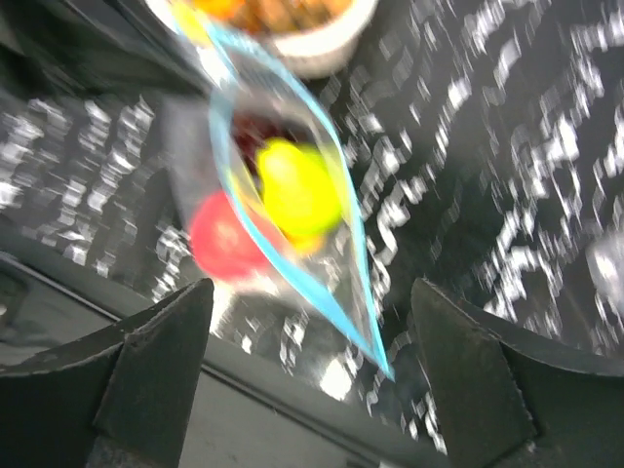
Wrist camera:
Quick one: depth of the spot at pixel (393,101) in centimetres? The range from the camera to the spot at pixel (393,101) is 44.0 centimetres.
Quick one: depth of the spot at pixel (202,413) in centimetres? The range from the camera to the spot at pixel (202,413) is 40.0 centimetres.
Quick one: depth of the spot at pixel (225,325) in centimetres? The range from the camera to the spot at pixel (225,325) is 41.6 centimetres.
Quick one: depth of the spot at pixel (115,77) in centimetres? The range from the camera to the spot at pixel (115,77) is 21.3 centimetres.
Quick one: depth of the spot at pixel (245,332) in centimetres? The range from the camera to the spot at pixel (245,332) is 41.2 centimetres.
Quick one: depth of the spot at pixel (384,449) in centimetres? The range from the camera to the spot at pixel (384,449) is 38.3 centimetres.
